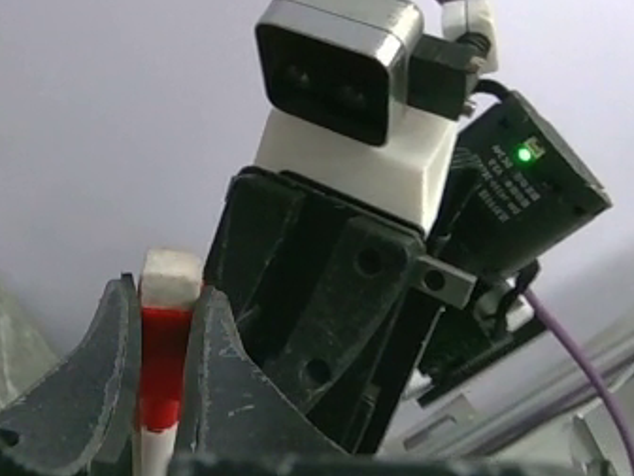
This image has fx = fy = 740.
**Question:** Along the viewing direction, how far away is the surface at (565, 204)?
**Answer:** approximately 10.6 inches

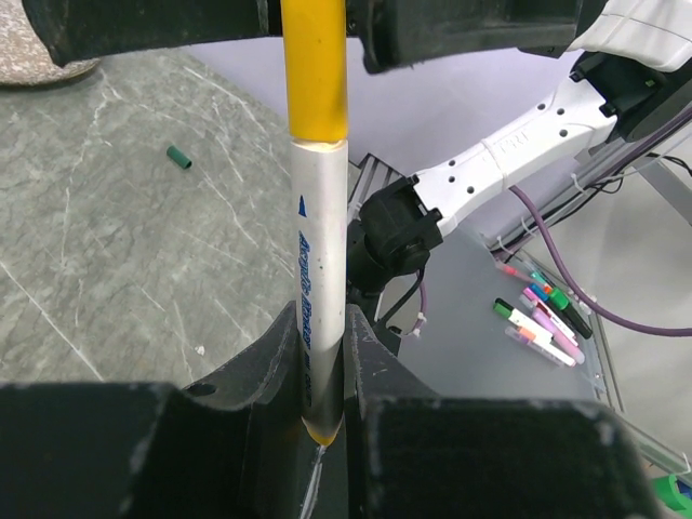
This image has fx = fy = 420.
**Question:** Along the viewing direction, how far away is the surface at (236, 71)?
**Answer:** approximately 27.6 inches

